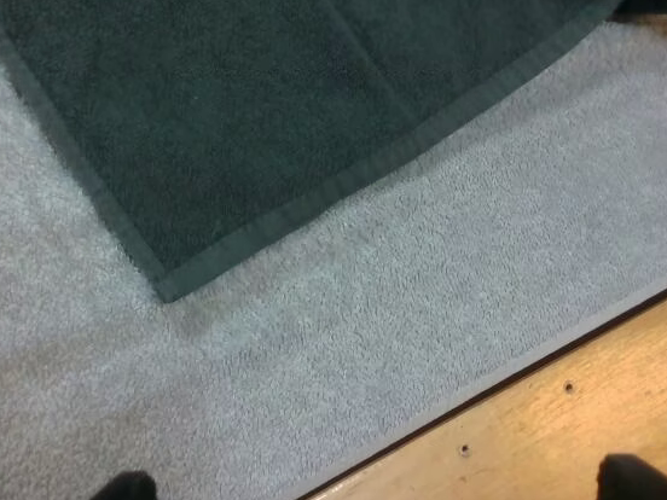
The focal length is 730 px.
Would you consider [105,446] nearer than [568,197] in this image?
Yes

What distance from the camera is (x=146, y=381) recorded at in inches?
12.11

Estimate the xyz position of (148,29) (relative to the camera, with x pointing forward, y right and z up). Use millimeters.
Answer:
(323, -80, 95)

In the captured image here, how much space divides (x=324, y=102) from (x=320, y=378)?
128 mm

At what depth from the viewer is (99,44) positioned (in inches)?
12.44

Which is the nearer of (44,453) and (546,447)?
(44,453)

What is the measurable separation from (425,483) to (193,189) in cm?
17.2

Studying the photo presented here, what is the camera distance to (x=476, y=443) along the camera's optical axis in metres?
0.357

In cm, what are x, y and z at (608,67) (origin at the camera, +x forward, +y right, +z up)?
(40.6, 15.0, 10.0)

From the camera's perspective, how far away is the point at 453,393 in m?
0.355

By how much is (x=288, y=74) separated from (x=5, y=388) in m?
0.179

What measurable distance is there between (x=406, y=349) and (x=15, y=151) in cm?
19.0

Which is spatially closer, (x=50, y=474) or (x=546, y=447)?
(x=50, y=474)

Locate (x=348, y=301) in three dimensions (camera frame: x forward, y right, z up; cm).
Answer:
(34.0, 0.7, -2.4)

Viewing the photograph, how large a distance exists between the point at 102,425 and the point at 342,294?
0.384 feet

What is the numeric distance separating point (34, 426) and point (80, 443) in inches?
0.74

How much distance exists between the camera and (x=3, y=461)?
0.945 feet

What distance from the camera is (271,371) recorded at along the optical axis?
12.76 inches

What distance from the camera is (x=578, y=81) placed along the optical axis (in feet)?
1.305

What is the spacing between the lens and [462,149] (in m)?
0.369

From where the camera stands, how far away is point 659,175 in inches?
16.17
